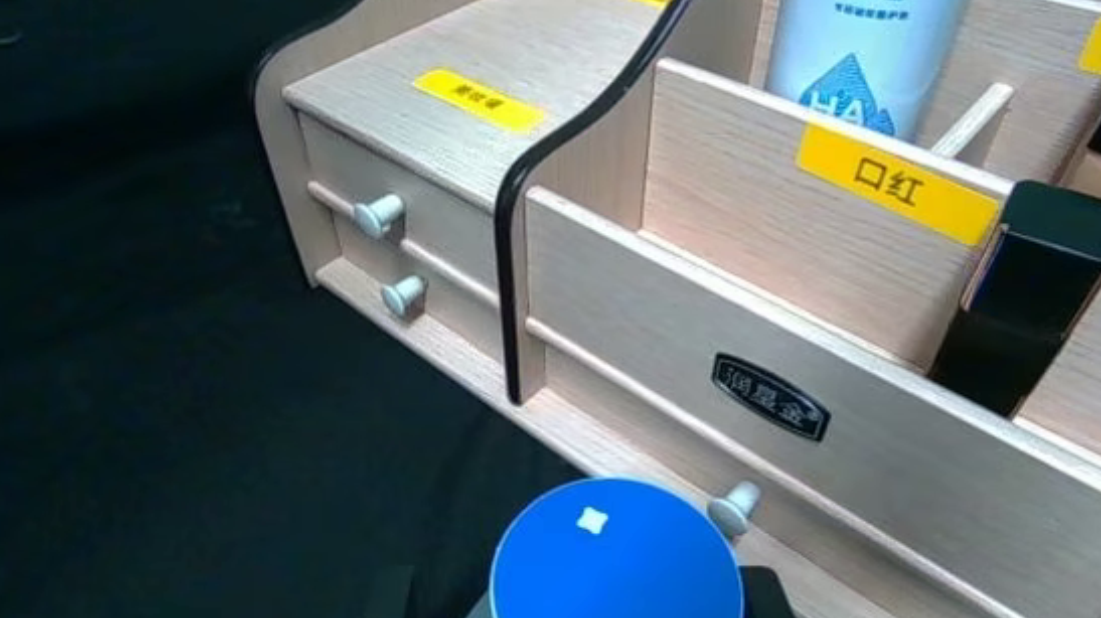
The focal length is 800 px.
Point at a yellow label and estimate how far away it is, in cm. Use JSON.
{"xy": [880, 178], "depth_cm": 19.7}
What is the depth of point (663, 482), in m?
0.24
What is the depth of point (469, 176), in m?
0.23
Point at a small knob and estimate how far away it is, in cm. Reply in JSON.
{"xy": [375, 218], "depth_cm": 25.1}
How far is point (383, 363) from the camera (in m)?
0.29
